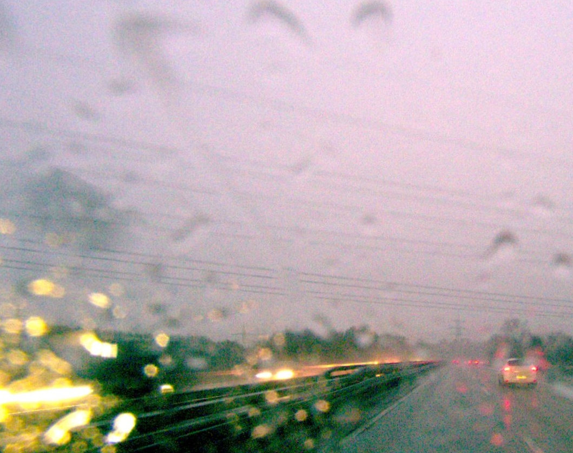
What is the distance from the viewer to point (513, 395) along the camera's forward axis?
22.0 metres

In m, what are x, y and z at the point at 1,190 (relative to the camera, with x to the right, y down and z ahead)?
(-2.33, -0.21, 5.76)

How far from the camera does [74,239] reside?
5704 mm

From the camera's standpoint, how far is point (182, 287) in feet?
18.6

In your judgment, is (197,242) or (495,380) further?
(495,380)

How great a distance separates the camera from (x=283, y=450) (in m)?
8.80

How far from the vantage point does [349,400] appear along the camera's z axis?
51.9 ft

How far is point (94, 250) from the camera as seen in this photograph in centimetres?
571

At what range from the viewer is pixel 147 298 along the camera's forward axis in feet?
18.3

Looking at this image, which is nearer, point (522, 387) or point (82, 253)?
point (82, 253)

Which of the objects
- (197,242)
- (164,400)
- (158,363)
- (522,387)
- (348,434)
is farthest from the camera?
(522,387)

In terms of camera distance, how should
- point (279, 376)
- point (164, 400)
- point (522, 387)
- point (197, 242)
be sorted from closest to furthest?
point (197, 242), point (164, 400), point (522, 387), point (279, 376)

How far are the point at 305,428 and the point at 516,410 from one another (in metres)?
15.5

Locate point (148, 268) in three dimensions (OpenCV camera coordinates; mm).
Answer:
(-1230, 448, 5689)

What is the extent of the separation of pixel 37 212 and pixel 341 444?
18.9 ft

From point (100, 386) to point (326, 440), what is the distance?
184 inches

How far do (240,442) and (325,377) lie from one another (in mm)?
10521

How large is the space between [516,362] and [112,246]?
2140 cm

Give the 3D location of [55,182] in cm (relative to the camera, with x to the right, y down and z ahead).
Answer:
(-159, -25, 475)

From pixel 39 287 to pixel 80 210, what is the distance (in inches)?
31.1

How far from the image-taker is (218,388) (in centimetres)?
1017

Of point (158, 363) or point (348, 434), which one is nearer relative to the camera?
point (158, 363)

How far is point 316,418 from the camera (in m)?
11.6
